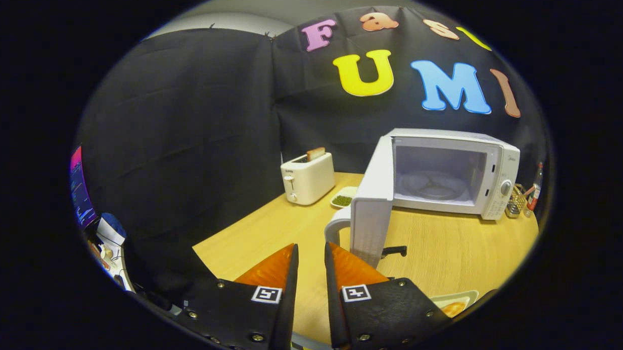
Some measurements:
how far is it the spot at pixel <311, 266> to the black cloth wall seen at <187, 134> Somewhere around 0.755 m.
The black cloth wall seen at <187, 134> is how far from the camera? The black cloth wall seen at <187, 134> sits about 0.566 m away.
What distance separates the spot at pixel <293, 181> from the camera? Its depth is about 0.544 m.
Is the spot at pixel <225, 254> less than 0.24 m from the camera? Return a boolean. false
depth check: the spot at pixel <243, 76> beyond the spot at pixel <311, 266>? Return a boolean. true
